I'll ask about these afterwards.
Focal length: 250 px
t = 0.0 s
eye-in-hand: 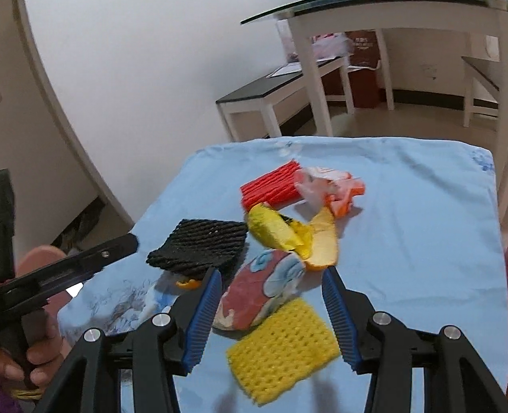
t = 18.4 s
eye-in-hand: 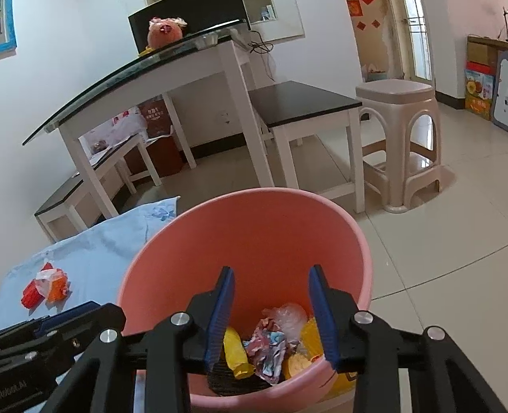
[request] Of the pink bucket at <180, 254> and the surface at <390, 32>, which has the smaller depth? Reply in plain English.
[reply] Looks like the pink bucket at <180, 254>.
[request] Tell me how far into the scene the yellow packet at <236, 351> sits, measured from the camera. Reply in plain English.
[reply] It's about 18.2 cm away.
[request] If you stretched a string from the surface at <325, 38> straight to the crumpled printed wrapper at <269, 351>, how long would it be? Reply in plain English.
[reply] Around 185.0 cm, point to point.
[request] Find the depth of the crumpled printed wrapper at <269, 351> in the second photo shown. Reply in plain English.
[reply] I'd say 26.8 cm.
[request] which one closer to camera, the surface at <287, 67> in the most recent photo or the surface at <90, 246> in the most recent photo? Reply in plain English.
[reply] The nearer one is the surface at <90, 246> in the most recent photo.
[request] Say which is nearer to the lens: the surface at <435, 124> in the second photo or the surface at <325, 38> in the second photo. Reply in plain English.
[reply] The surface at <435, 124> in the second photo is closer.
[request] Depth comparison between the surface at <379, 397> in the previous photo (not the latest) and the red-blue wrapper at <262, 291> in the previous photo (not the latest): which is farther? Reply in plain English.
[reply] The farther one is the red-blue wrapper at <262, 291> in the previous photo (not the latest).
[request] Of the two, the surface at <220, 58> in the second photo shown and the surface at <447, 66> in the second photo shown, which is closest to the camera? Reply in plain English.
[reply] The surface at <220, 58> in the second photo shown, by the look of it.
